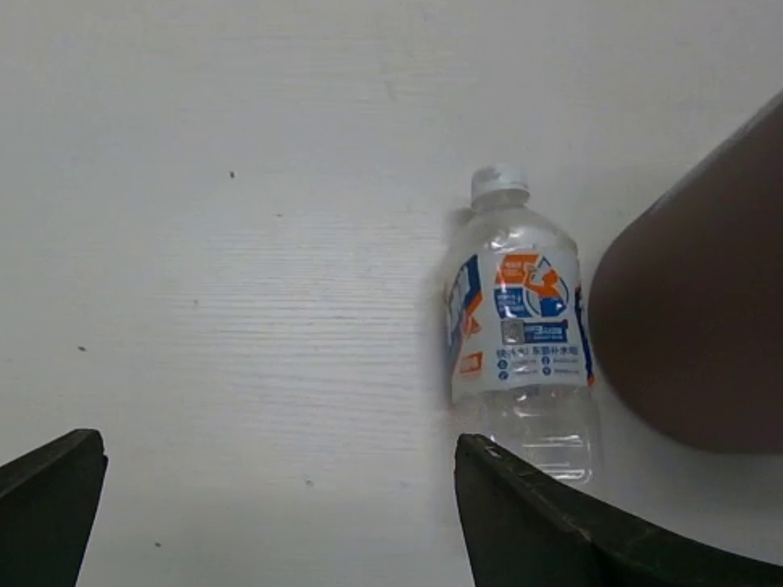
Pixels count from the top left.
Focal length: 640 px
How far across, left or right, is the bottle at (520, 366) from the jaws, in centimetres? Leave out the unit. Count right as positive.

11.3

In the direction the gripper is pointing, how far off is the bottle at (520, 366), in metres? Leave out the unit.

0.118

